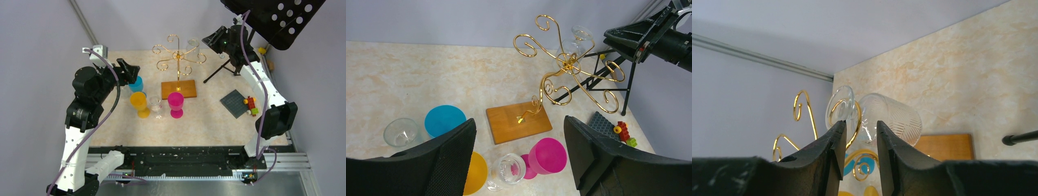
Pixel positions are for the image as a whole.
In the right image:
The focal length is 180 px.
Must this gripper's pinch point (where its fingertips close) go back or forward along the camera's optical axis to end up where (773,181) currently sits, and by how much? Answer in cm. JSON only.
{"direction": "back", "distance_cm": 11.3}

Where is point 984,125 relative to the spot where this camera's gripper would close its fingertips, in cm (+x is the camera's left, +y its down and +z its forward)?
(-25.7, 3.6, 22.2)

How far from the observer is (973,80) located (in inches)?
15.91

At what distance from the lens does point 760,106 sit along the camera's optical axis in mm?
723

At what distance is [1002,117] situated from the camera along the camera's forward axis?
350 millimetres

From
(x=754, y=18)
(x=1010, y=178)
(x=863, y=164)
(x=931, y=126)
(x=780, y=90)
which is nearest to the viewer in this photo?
(x=1010, y=178)

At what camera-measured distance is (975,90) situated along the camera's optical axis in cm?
39.7

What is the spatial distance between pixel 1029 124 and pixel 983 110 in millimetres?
76

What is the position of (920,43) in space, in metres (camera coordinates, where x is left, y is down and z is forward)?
(-0.168, -0.171, 0.536)

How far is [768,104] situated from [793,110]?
0.108 metres

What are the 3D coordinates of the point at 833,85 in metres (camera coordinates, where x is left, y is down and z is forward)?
(0.161, -0.069, 0.896)

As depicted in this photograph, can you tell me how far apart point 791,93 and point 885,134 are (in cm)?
79.3

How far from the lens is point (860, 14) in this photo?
1.525 ft

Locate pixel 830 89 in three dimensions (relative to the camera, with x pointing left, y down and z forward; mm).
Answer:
(189, -52, 955)

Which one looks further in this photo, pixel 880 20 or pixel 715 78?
pixel 715 78

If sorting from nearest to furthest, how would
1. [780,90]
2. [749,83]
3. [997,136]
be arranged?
[997,136] < [749,83] < [780,90]

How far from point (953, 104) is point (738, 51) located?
771mm

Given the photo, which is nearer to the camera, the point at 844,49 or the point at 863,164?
the point at 863,164

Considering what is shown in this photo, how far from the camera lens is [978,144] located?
372mm

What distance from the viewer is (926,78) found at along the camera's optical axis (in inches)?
19.60

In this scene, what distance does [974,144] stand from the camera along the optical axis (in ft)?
1.243

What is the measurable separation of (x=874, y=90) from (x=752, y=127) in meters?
0.502

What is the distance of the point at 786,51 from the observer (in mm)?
695

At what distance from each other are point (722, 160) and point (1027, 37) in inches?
19.07

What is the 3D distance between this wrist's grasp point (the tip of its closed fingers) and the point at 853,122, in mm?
43

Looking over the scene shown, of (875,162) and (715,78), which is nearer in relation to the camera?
(875,162)

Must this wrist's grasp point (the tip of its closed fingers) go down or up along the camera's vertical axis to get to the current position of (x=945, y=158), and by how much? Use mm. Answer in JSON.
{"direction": "down", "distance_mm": 116}
